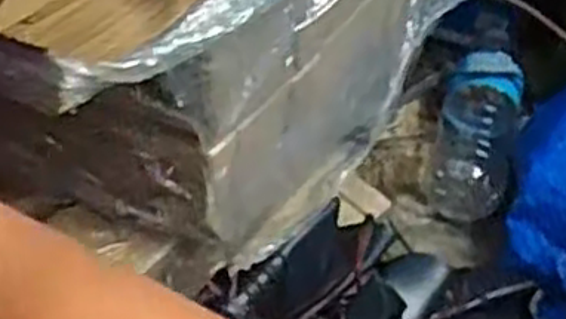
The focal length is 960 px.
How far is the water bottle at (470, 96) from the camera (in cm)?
101.4
